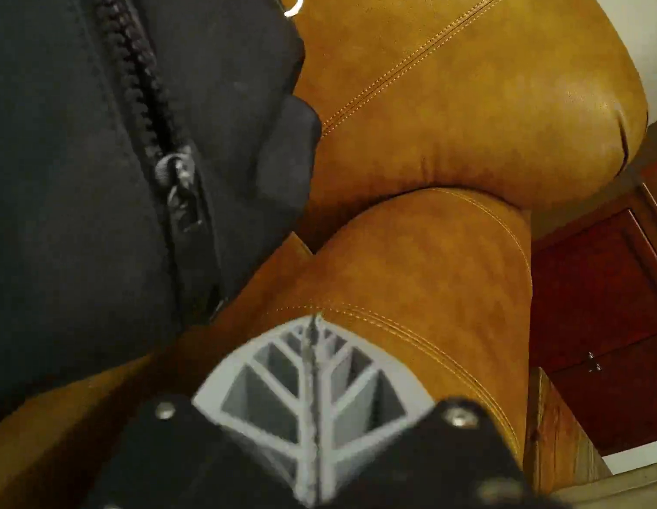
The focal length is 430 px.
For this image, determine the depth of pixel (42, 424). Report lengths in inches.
About 9.5 in.

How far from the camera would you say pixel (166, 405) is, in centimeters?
About 7.9 cm from the camera.

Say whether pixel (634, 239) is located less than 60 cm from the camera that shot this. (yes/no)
No

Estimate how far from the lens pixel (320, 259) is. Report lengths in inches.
It's 17.0 in away.

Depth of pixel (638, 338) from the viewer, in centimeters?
121.8 cm, roughly.

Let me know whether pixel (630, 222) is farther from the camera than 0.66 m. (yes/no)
Yes

